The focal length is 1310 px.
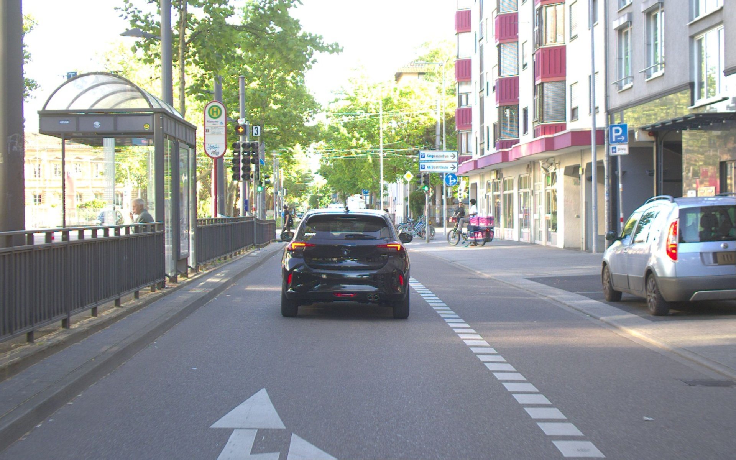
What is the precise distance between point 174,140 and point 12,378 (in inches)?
389

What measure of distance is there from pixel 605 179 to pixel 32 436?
32.8 meters

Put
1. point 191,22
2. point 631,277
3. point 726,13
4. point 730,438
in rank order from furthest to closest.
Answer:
point 726,13
point 191,22
point 631,277
point 730,438

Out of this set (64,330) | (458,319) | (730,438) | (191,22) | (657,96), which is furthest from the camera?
(657,96)

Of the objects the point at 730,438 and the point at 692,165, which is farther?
the point at 692,165

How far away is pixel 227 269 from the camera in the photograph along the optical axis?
24.6 m

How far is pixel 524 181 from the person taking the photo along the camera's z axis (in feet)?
197

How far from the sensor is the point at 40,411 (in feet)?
28.5

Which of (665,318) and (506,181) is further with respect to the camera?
(506,181)

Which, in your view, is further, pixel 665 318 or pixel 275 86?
pixel 275 86

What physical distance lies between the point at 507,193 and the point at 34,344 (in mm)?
56057

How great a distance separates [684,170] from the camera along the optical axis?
36.3 metres

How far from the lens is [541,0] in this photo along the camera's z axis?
54205 millimetres

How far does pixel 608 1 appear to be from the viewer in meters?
42.3

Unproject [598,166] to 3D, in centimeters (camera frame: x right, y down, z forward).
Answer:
(768, -193, 4338)

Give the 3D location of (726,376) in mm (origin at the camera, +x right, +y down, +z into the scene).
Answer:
(3276, 1359, 11914)

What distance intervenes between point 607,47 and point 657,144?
3.85 metres

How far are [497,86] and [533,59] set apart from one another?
11.8 metres

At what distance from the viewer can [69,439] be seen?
8.29m

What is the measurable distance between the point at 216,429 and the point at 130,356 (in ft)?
11.6

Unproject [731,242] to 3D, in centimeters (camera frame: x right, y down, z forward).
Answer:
(479, 23, 1720)

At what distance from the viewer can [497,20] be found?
224 ft

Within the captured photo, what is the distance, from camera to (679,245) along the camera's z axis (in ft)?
57.2
